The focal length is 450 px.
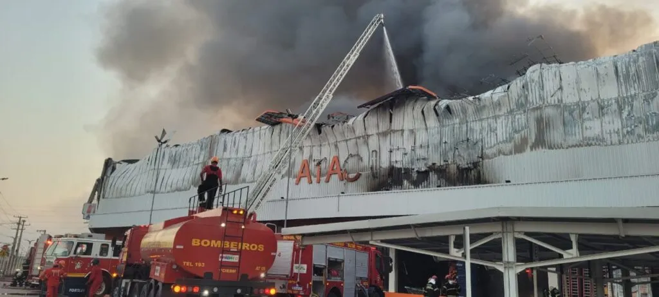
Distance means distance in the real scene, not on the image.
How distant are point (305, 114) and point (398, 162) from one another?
324 inches

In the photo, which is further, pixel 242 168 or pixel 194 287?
pixel 242 168

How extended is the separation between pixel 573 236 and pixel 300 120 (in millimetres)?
27316

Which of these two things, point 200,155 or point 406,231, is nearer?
point 406,231

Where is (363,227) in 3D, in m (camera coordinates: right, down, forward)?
(0.77, 1.80, 10.22)

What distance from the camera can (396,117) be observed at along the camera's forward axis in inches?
1212

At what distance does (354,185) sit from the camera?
103ft

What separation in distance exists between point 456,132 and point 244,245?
19.8 m

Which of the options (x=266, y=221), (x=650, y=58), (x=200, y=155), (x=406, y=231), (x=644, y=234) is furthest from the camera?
(x=200, y=155)

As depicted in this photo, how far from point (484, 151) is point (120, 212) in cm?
4033

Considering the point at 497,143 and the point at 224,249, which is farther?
the point at 497,143

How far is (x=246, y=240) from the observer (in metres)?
11.6

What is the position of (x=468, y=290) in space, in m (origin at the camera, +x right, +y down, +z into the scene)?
(2.67, 2.72, 8.53)

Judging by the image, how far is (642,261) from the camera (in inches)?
566

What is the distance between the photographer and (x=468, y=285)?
852cm

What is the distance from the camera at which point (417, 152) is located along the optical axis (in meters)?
29.5

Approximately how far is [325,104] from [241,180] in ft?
33.6

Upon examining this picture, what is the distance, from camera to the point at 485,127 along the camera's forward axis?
88.5ft

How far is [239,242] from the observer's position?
11430 mm

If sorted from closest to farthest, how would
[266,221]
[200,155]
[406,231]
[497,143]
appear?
1. [406,231]
2. [497,143]
3. [266,221]
4. [200,155]

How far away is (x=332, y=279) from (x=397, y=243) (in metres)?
3.34

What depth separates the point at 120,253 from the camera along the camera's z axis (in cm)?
1723

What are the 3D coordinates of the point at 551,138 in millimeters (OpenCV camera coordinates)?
(12085, -525, 24219)
